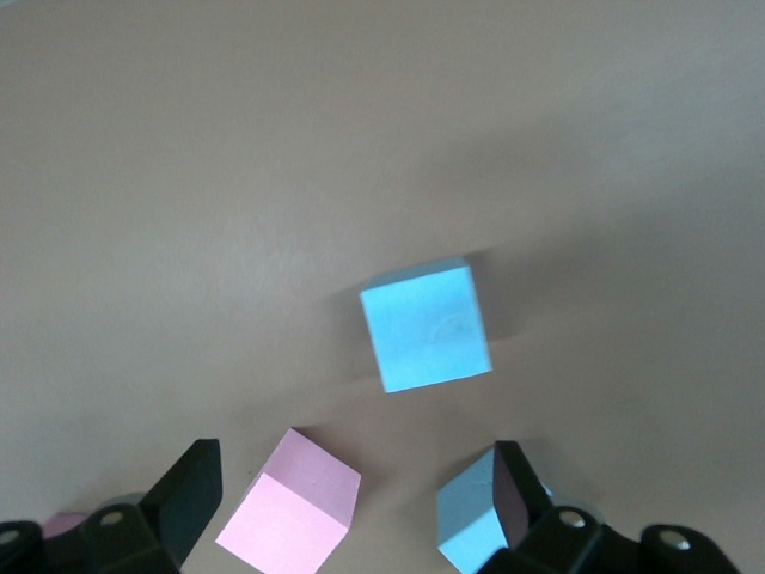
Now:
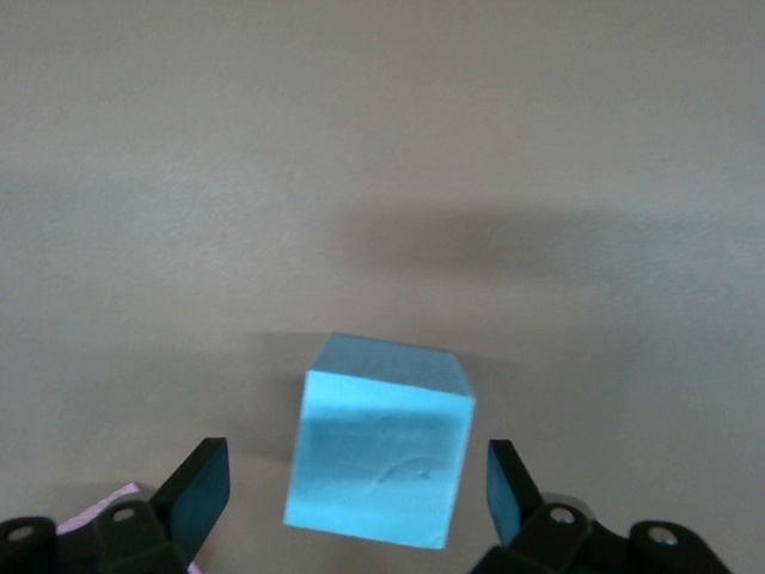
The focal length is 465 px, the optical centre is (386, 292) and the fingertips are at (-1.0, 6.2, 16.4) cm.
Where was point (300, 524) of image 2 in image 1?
[396, 389]
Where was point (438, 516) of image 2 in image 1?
[478, 350]
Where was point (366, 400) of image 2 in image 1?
[402, 295]
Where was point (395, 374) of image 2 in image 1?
[416, 275]
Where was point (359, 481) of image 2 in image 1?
[420, 348]
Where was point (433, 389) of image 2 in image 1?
[440, 271]
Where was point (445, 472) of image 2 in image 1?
[471, 321]
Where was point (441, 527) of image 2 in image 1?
[484, 356]
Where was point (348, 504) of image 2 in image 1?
[419, 365]
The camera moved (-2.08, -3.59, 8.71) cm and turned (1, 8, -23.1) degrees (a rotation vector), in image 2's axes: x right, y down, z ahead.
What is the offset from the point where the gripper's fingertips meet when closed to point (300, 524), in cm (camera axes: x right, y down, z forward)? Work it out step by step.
Match in image 1: (396, 389)
Lens distortion: small
With the camera's turn undone = (396, 389) rotated by (-1, -8, 23.1) degrees = (291, 382)
Disparity in y = 382 - 524 = -142 px
Pixels from centre = 382 - 292 = 90 px
Depth = (focal length * move down - pixels from centre * move ahead) / disparity = (465 * (-3.59) - 90 * 8.71) / (-142) = (-1669.35 - 783.9) / (-142) = -2453.25 / (-142) = 17.3 cm
Right of the camera = (x - centre x) * depth / focal length = (300 - 386) * 17.3 / 465 = -3.2 cm
Down from the camera = (y - centre y) * depth / focal length = (524 - 292) * 17.3 / 465 = 8.6 cm
From the fingertips = (right, down, depth) - fingertips = (-3.2, 8.6, 17.3) - (-1.0, 6.2, 16.4) = (-2.2, 2.4, 0.9) cm
Would the fingertips close on that exact spot? no
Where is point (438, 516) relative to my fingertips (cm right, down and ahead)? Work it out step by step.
Match in image 1: (478, 350)
Lens distortion: small
With the camera's turn undone = (478, 350) rotated by (-1, -8, 23.1) degrees = (383, 376)
Disparity in y = 376 - 516 = -140 px
Pixels from centre = 376 - 292 = 84 px
Depth = (focal length * move down - pixels from centre * move ahead) / disparity = (465 * (-3.59) - 84 * 8.71) / (-140) = (-1669.35 - 731.64) / (-140) = -2400.99 / (-140) = 17.1 cm
Right of the camera = (x - centre x) * depth / focal length = (438 - 386) * 17.1 / 465 = 1.9 cm
Down from the camera = (y - centre y) * depth / focal length = (516 - 292) * 17.1 / 465 = 8.2 cm
From the fingertips = (right, down, depth) - fingertips = (1.9, 8.2, 17.1) - (-1.0, 6.2, 16.4) = (2.9, 2.0, 0.7) cm
Would the fingertips close on that exact spot? no
